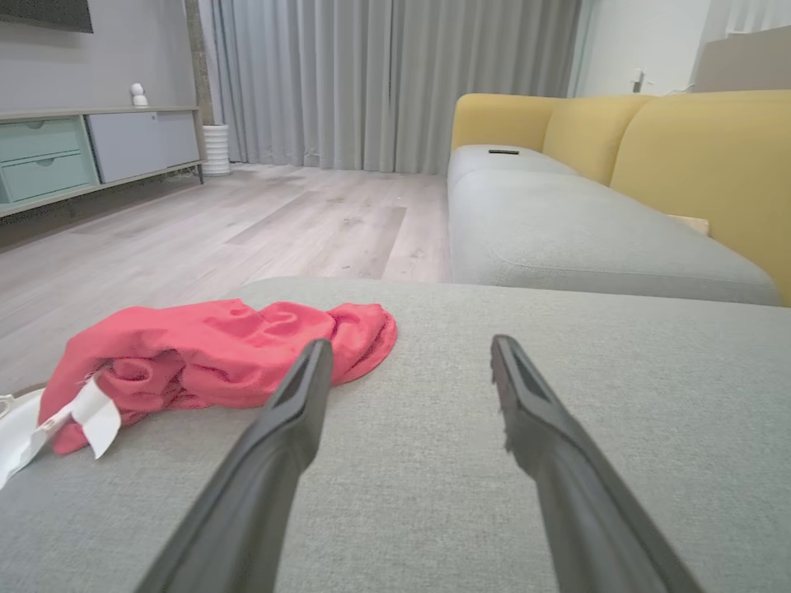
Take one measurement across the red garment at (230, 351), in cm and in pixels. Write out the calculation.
Real span ≈ 28.5 cm
Edge pixels: (51, 378), (395, 327)
Apparent span = √((395 - 51)² + (378 - 327)²) = 348 px
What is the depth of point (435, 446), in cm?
26.7
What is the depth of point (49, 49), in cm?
197.6
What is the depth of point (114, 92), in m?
2.44
